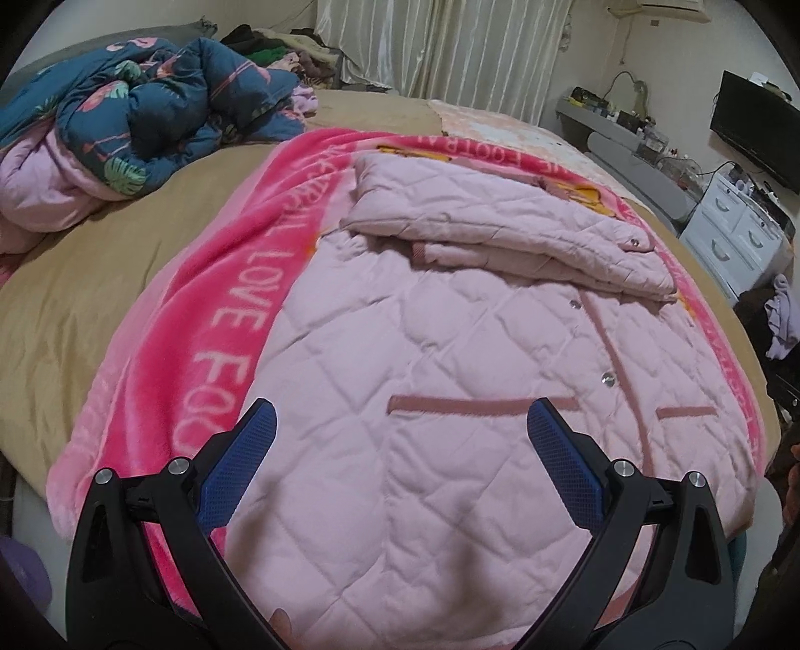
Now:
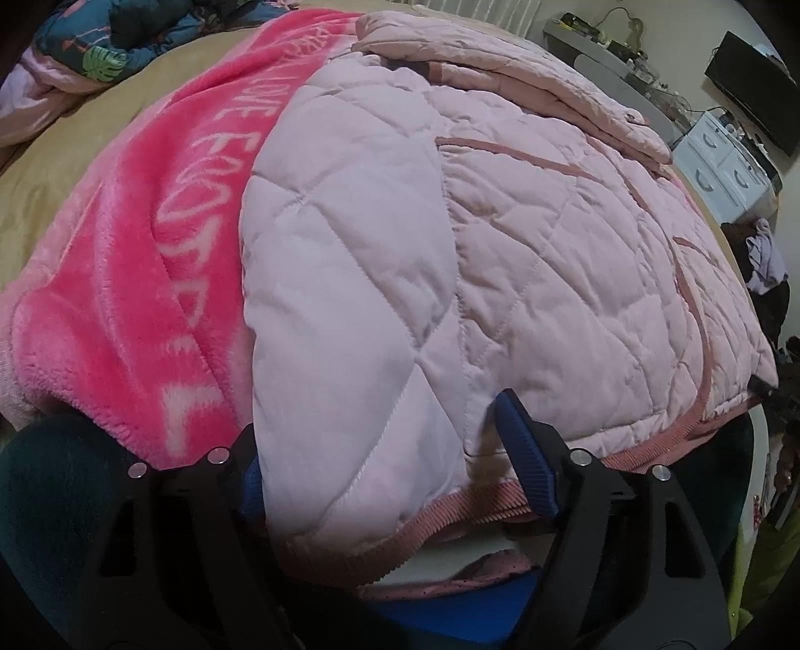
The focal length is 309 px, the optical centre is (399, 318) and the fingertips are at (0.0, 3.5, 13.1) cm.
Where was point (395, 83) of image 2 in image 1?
[370, 297]
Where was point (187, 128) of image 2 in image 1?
[189, 333]
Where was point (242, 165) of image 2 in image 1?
[234, 404]
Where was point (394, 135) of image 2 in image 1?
[347, 414]
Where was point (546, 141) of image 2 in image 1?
[518, 349]
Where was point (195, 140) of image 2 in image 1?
[197, 352]
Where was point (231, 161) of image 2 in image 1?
[225, 397]
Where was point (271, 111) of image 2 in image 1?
[261, 321]
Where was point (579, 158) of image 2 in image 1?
[556, 356]
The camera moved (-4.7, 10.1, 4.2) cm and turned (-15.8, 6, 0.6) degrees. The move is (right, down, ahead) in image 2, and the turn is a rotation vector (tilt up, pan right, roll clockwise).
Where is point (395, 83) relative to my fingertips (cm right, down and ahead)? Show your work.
In image 1: (370, 297)
Lens distortion: too large to triangulate
Depth by eye ≈ 18.9 cm
Right of the camera ≈ -0.3 cm
Down from the camera ≈ -18.3 cm
From the fingertips = (right, down, depth) − fingertips = (-0.3, -18.3, 18.9) − (0.0, 3.5, 13.1) = (-0.3, -21.8, 5.8) cm
Between the fingers? no
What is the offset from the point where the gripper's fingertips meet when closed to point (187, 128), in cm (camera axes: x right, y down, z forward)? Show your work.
In image 1: (189, 333)
Lens distortion: too large to triangulate
Depth by eye ≈ 15.8 cm
Right of the camera ≈ -16.0 cm
Down from the camera ≈ -14.3 cm
From the fingertips = (right, down, depth) − fingertips = (-16.0, -14.3, 15.8) − (0.0, 3.5, 13.1) = (-16.0, -17.8, 2.7) cm
Between the fingers? no
